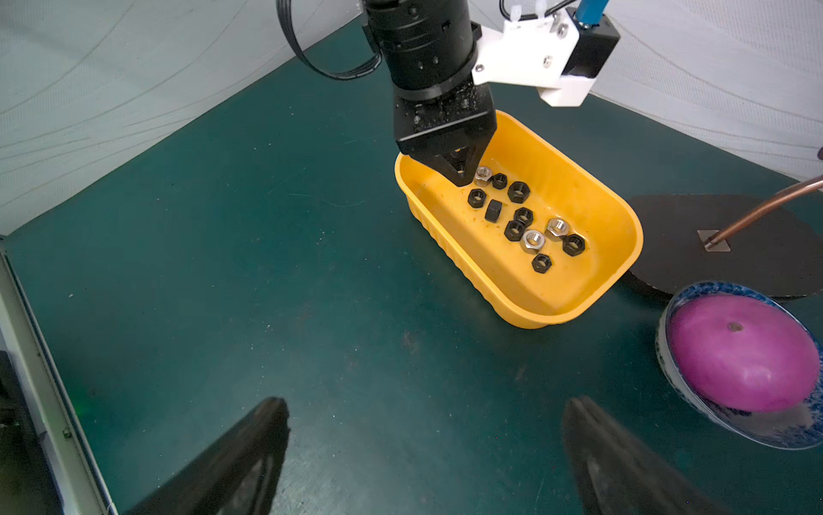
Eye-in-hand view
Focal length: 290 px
| measured fingertip distance to the silver nut at pixel [533, 240] (centimeters) | 29.4 |
| measured fingertip distance to the pink ball (centimeters) | 26.9 |
| measured fingertip distance to the black nut at pixel [518, 190] (centimeters) | 33.6 |
